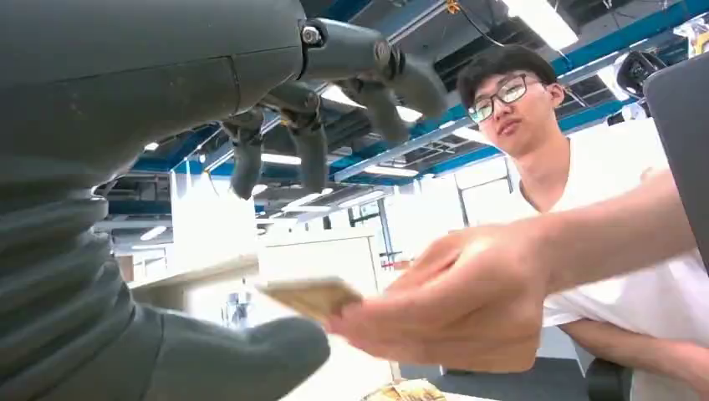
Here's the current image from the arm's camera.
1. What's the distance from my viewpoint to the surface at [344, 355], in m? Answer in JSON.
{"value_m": 0.507}
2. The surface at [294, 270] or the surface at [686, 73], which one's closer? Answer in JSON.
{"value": "surface at [686, 73]"}
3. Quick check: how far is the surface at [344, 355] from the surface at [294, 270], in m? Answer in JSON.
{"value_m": 0.144}
